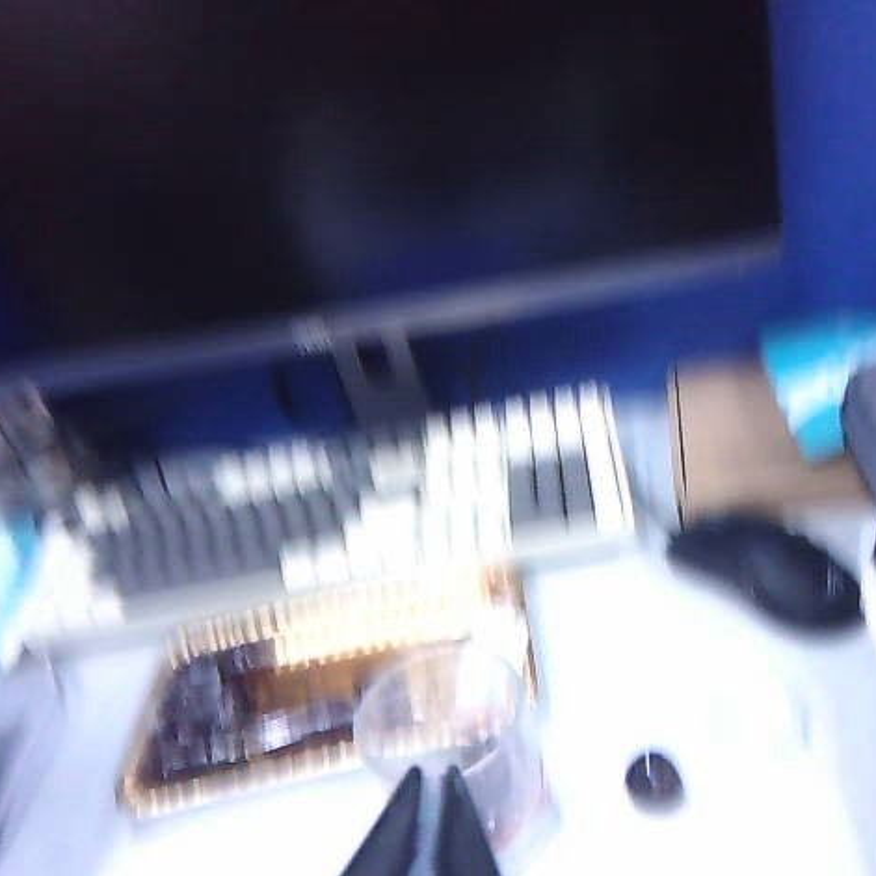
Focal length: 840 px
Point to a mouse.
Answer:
(770, 568)
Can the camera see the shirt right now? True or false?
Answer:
false
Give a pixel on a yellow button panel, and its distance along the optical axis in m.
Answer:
I don't see the yellow button panel anywhere in the frame.
